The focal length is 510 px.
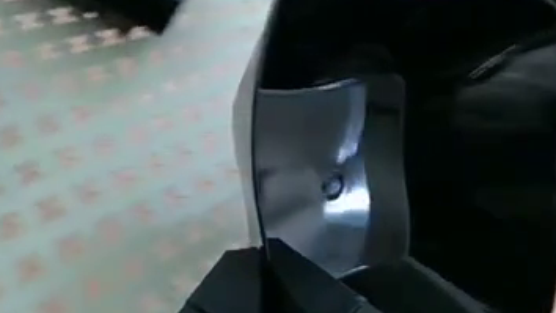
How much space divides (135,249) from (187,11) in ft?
0.314

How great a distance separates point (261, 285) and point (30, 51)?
0.334 feet

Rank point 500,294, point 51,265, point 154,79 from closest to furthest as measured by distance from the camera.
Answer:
1. point 51,265
2. point 500,294
3. point 154,79

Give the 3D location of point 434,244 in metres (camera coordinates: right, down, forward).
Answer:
(0.043, 0.025, 0.149)

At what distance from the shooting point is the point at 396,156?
152mm

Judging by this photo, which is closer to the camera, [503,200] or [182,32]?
[503,200]

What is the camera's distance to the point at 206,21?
0.189 meters

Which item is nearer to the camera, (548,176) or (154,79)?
(548,176)

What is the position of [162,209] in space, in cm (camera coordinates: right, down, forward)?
(-3.3, 1.5, 14.1)

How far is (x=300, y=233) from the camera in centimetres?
13.4

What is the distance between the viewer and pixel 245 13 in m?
0.206

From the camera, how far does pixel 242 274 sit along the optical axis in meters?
0.086

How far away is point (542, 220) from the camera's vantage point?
5.48 inches

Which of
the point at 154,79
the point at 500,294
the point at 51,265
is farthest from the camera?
the point at 154,79

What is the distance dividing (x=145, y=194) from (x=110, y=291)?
0.098 ft

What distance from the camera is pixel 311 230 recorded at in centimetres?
13.7

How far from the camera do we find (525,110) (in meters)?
0.143

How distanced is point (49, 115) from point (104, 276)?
0.154 ft

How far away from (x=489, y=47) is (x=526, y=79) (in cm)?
1.2

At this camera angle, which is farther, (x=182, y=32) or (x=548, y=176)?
(x=182, y=32)

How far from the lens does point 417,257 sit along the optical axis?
0.494ft

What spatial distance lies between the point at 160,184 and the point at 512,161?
95 millimetres

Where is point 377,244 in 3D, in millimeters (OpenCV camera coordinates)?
(27, 25, 147)
